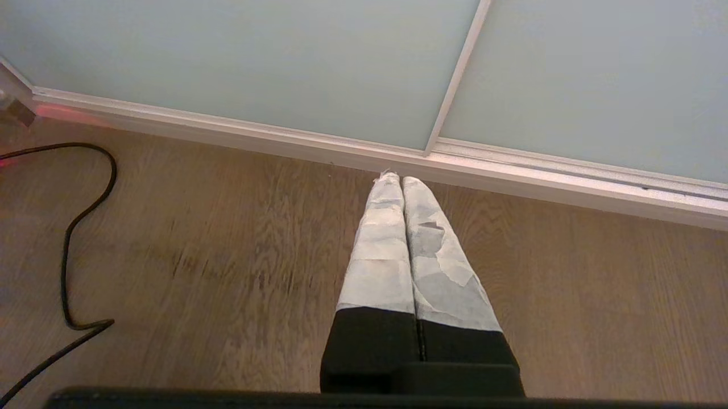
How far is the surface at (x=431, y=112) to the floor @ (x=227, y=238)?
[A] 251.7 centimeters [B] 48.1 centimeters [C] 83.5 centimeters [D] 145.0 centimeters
[B] 48.1 centimeters
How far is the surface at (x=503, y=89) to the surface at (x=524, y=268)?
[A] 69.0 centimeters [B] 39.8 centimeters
[B] 39.8 centimeters
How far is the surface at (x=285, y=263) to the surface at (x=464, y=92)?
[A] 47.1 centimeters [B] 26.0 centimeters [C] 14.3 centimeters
[A] 47.1 centimeters
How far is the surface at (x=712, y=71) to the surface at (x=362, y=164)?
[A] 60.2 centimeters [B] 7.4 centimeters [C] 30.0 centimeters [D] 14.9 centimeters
[A] 60.2 centimeters
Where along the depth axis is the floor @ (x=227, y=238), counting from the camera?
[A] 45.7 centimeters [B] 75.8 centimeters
[B] 75.8 centimeters
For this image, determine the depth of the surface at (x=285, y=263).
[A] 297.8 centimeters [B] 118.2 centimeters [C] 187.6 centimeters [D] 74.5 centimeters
[D] 74.5 centimeters
